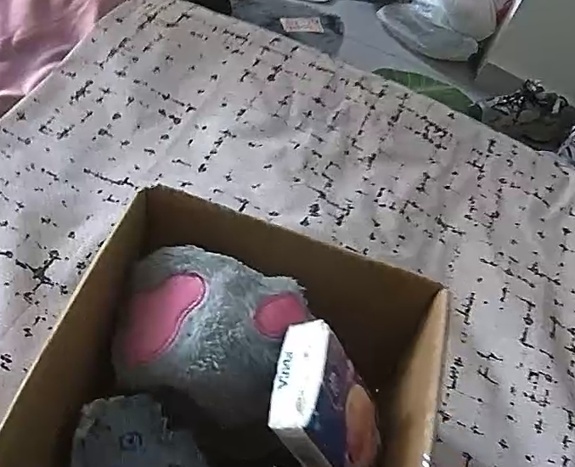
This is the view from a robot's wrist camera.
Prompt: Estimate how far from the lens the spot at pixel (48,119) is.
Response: It's about 0.444 meters away.

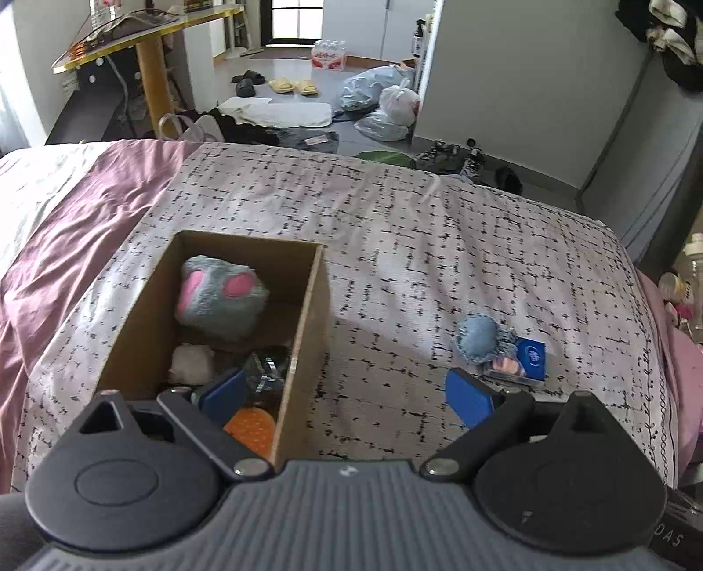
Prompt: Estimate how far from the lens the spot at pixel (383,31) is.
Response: It's about 1.790 meters away.

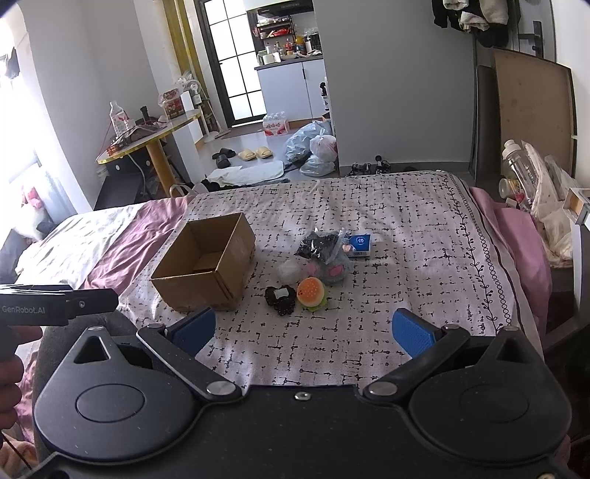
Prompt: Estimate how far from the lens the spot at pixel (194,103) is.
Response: It's about 2.788 meters away.

